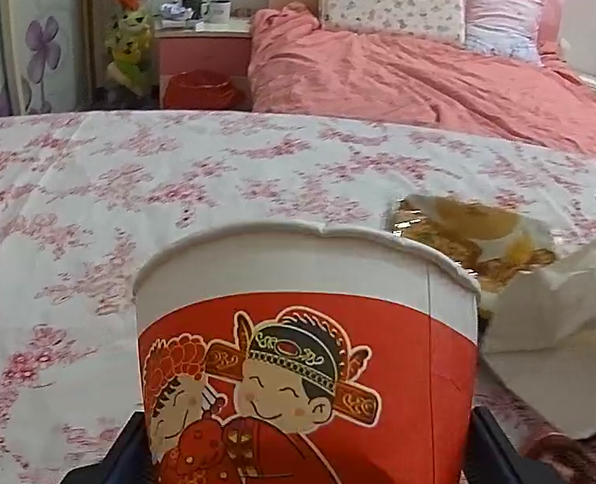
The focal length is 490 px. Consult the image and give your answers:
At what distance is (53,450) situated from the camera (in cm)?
17.1

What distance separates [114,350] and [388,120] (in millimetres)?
1071

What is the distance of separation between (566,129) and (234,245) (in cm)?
163.7

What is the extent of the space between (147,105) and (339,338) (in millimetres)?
2352

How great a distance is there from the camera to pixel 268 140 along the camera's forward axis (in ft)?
1.373

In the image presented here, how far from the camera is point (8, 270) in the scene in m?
0.254

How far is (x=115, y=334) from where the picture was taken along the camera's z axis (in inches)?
8.92

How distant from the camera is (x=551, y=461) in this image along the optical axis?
0.153 metres

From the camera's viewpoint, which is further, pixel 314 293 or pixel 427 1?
pixel 427 1

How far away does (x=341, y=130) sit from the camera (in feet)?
1.485

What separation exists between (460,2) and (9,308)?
232.2 centimetres

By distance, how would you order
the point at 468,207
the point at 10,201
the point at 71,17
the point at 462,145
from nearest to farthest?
1. the point at 468,207
2. the point at 10,201
3. the point at 462,145
4. the point at 71,17

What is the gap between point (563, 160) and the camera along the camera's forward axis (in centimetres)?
48.2

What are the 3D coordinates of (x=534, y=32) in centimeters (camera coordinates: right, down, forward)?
(118.8, -110.6, 214.7)

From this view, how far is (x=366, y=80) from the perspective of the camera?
4.748 ft

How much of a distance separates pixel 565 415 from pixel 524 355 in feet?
0.113

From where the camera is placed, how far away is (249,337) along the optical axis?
0.096m

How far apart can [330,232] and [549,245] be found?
0.208 metres

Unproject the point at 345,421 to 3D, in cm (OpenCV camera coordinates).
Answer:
(0.9, 3.3, 8.7)

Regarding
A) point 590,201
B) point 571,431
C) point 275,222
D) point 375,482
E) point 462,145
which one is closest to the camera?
point 375,482

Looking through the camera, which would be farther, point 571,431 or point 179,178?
point 179,178

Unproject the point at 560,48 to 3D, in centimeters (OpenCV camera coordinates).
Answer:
(142.5, -110.4, 228.5)

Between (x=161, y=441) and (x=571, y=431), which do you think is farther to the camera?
(x=571, y=431)
